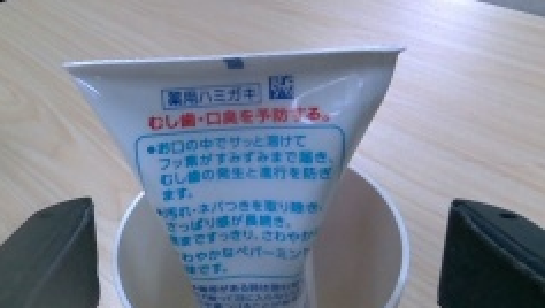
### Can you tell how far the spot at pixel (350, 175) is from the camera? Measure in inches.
5.7

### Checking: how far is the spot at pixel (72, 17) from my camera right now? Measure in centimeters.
48.3

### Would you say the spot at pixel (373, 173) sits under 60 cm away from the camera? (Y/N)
Y.

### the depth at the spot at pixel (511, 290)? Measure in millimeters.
81

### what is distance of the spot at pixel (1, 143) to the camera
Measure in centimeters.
33.0

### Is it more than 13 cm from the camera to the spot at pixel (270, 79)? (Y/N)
N.

